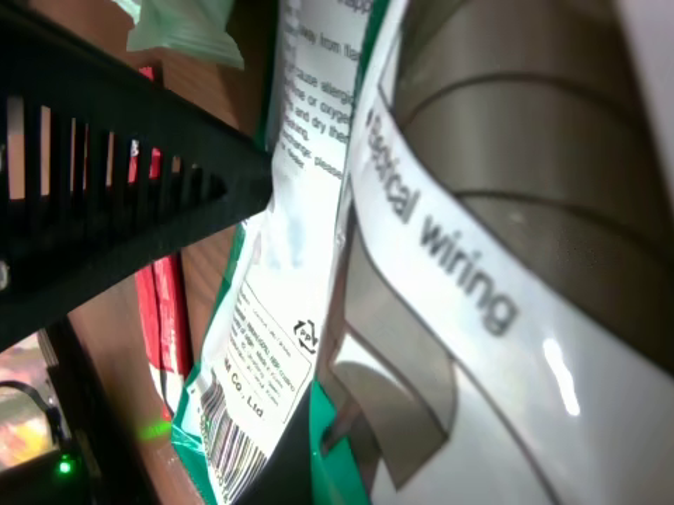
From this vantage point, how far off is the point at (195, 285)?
Approx. 17.3 cm.
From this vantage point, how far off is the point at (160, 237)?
Approx. 9.9 cm.
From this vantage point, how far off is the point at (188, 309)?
Approx. 18.4 cm.
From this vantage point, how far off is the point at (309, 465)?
Approx. 6.0 cm.
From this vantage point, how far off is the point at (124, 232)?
Approx. 9.5 cm.
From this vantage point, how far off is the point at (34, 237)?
Approx. 8.6 cm.
